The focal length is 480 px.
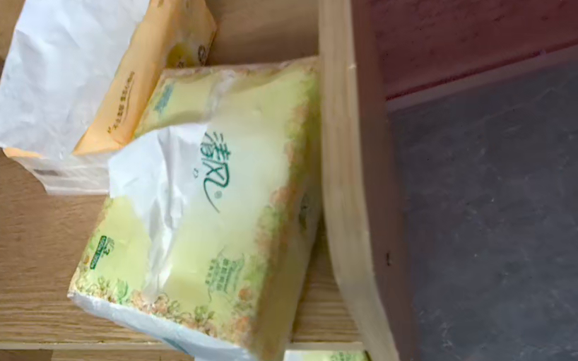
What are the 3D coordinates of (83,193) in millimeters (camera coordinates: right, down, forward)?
(-130, 7, 280)

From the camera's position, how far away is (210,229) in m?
0.184

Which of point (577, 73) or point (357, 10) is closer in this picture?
point (357, 10)

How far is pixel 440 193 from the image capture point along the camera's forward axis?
58.8 centimetres

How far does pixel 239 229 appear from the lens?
0.182 m

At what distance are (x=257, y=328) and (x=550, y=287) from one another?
42.2 cm

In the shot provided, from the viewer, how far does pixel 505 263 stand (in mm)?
533

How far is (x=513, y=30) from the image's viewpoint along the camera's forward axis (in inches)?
25.18

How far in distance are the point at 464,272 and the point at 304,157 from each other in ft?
1.273

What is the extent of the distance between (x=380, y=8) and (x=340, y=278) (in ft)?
1.586

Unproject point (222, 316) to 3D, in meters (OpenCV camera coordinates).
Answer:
(-0.025, 0.047, 0.171)

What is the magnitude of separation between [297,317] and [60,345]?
0.134 m

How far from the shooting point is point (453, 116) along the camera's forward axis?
63.4cm

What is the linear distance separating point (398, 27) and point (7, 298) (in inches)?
20.01

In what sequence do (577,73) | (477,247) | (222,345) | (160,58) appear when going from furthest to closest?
(577,73), (477,247), (160,58), (222,345)

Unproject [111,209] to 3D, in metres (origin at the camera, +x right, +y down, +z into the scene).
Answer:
(-0.080, 0.012, 0.202)

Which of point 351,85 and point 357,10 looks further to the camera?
point 357,10

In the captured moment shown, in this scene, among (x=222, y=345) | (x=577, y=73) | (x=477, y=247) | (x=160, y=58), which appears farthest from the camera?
(x=577, y=73)

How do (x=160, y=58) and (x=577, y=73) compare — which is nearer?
(x=160, y=58)

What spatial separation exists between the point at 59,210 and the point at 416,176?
1.420 ft

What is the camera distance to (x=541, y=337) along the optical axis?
0.491 meters

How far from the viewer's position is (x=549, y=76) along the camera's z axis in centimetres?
62.9

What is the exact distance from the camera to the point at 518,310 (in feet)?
1.663
